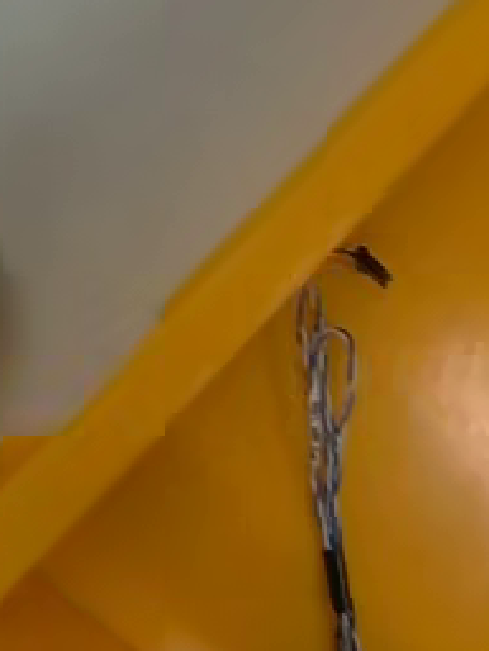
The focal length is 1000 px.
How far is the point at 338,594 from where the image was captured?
0.294 meters

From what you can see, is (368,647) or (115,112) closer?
(115,112)

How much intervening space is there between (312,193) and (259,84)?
0.072m

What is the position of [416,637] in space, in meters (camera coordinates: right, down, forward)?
(0.052, 0.095, 0.308)

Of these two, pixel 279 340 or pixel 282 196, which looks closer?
pixel 282 196

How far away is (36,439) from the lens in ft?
0.866

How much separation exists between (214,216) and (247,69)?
0.040m

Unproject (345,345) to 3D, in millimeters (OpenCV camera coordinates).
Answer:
(29, 5, 283)

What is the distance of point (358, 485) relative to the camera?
29.3 cm

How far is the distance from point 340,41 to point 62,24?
0.075m

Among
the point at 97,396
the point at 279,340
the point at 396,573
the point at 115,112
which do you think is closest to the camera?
the point at 97,396

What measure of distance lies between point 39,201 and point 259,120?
0.063m

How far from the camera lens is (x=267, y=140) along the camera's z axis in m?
0.271

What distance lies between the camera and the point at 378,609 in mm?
303

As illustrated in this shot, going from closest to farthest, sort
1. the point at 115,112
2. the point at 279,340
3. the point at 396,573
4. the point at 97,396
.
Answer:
the point at 97,396 → the point at 115,112 → the point at 279,340 → the point at 396,573

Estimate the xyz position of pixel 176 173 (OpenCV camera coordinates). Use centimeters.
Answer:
(-1.8, -4.1, 26.6)

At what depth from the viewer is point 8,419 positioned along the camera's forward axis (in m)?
0.267

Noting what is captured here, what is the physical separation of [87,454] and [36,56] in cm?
10.8

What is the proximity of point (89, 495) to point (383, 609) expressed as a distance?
13.2 cm

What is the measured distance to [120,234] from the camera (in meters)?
0.266

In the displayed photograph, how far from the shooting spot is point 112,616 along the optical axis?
0.926 ft

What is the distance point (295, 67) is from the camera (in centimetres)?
26.9

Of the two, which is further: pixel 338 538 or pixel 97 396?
pixel 338 538
